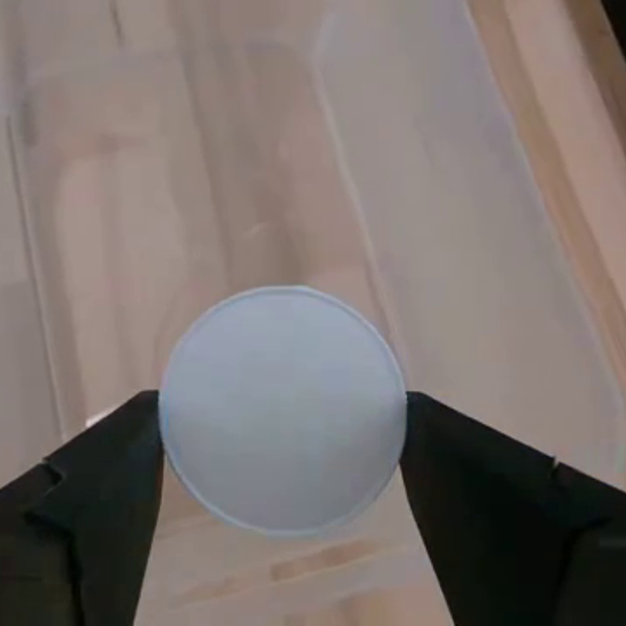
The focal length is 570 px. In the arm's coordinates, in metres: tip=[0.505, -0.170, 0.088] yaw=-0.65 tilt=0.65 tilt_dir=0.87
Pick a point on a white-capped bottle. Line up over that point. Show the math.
White-capped bottle: at (280, 432)
Spot straight below the gripper: (287, 412)
Gap right in the picture ≈ -0.003 m
Gap up in the picture ≈ -0.005 m
Picture right, in the arm's axes = (cos(yaw), sin(yaw)) = (cos(-0.65), sin(-0.65)) = (0.796, -0.605)
Picture up, in the arm's axes = (-sin(yaw), cos(yaw)) = (0.605, 0.796)
Move = gap right * picture right + gap up * picture up = -0.003 * (0.796, -0.605) + (-0.005) * (0.605, 0.796) = (-0.005, -0.002) m
Goal = tip + move = (0.505, -0.170) + (-0.005, -0.002) = (0.500, -0.172) m
Length of the move = sqrt((-0.005)^2 + (-0.002)^2) = 0.005 m
Lined up to begin with (within 0.02 m)? 0.005 < 0.02, so yes
